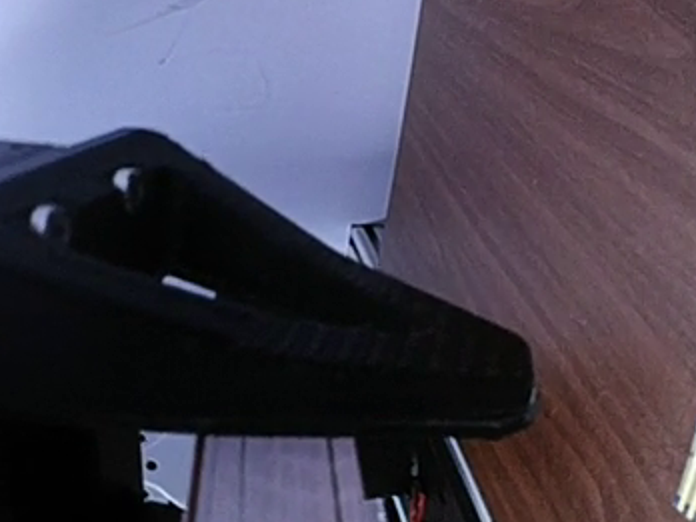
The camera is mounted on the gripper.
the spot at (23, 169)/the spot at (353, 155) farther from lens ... the spot at (353, 155)
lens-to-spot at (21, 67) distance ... 452 millimetres
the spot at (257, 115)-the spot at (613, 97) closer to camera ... the spot at (613, 97)
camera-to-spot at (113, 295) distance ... 84 millimetres
